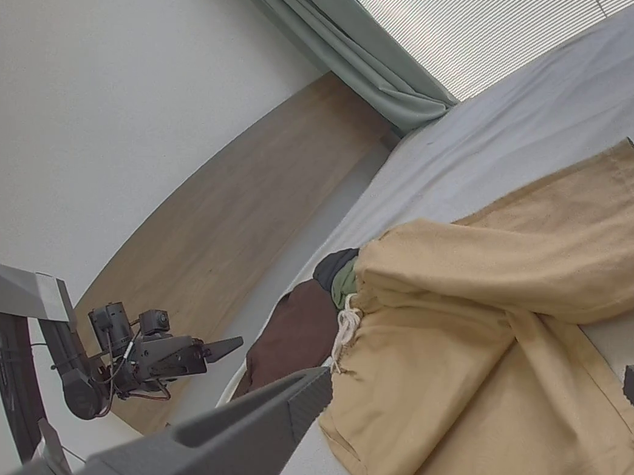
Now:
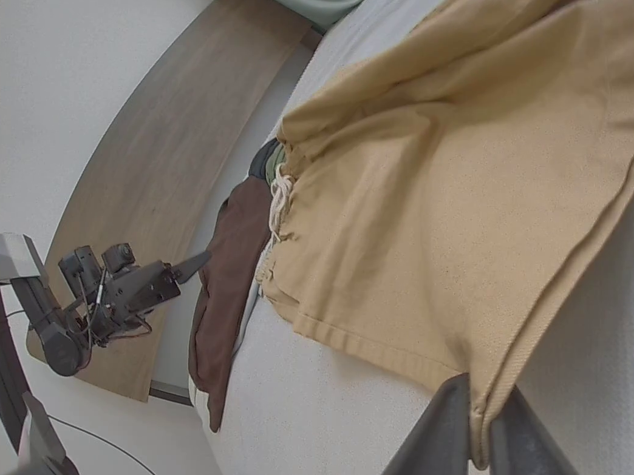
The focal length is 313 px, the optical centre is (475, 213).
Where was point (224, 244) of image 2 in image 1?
[279, 343]
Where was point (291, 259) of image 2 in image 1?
[352, 403]
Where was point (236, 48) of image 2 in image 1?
[319, 136]
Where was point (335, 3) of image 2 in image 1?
[417, 114]
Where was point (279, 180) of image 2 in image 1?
[348, 311]
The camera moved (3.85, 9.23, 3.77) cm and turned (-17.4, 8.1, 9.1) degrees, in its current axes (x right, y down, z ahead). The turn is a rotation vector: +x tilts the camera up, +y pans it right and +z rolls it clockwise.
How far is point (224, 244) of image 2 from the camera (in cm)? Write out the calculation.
Same point in image 1: (279, 343)
Lens distortion: too large to triangulate
Depth by eye ≈ 44.2 cm
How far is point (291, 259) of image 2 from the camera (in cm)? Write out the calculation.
Same point in image 1: (352, 403)
Lens distortion: too large to triangulate
Depth by eye ≈ 29.6 cm
